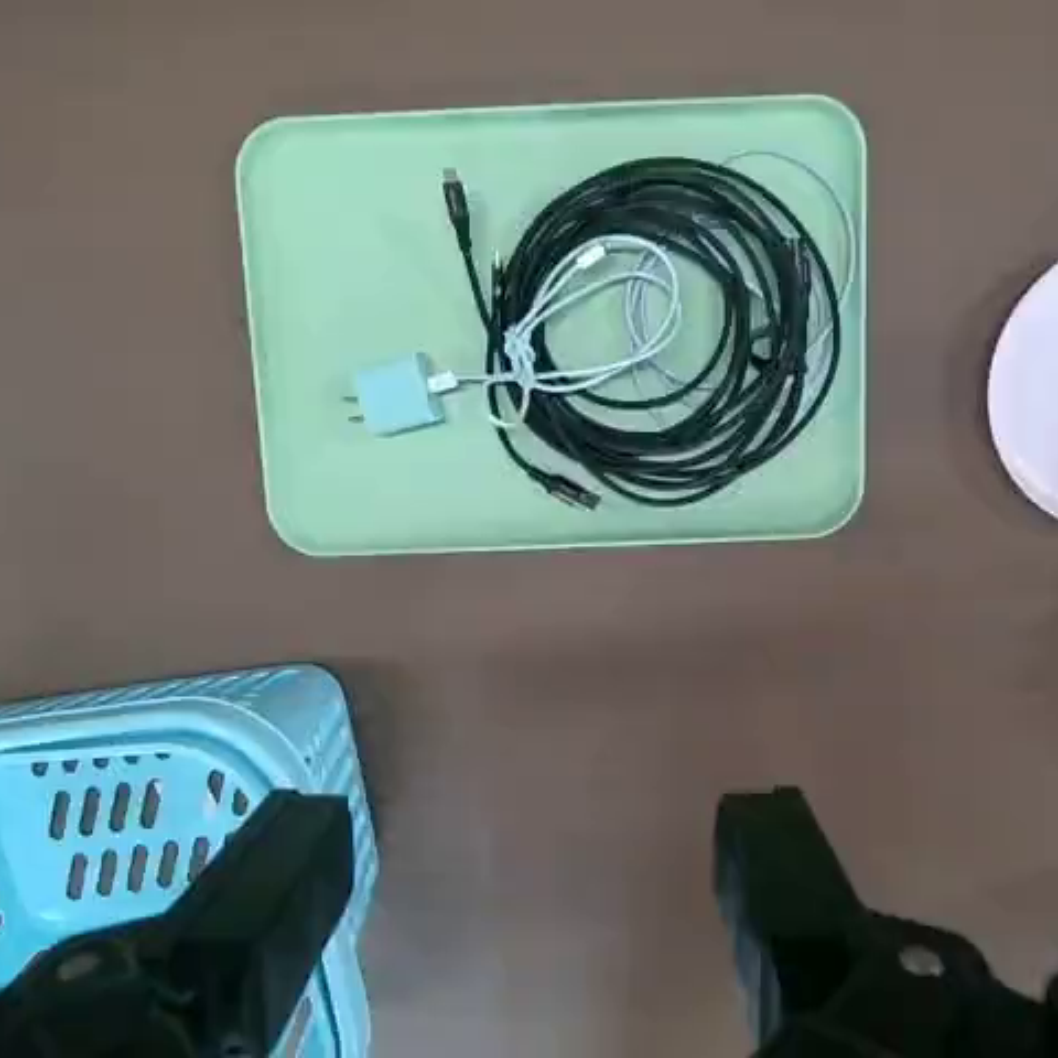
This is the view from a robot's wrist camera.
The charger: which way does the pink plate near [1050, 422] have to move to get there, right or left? Left
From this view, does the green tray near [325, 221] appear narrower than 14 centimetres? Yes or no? No
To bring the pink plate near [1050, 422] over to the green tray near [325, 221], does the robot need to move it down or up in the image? Up
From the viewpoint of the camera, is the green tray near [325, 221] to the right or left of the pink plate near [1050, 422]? Left
